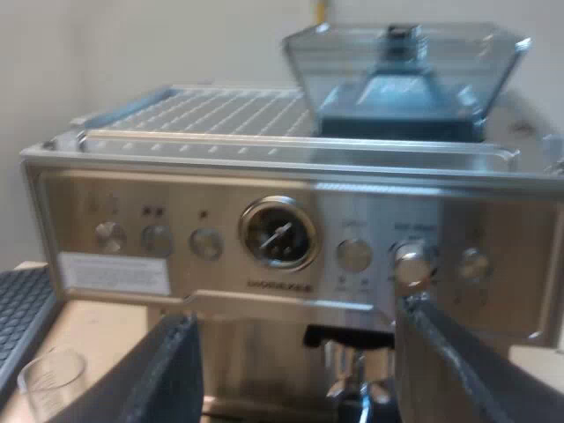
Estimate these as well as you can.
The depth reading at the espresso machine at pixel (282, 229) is 29.7 cm.
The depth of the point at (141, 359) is 10.3 cm.
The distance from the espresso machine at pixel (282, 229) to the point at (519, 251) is 12.3 cm.
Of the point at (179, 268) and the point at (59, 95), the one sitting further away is the point at (59, 95).
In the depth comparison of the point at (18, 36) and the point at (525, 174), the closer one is the point at (525, 174).
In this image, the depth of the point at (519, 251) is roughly 27.5 cm.
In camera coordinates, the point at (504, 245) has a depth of 27.6 cm.
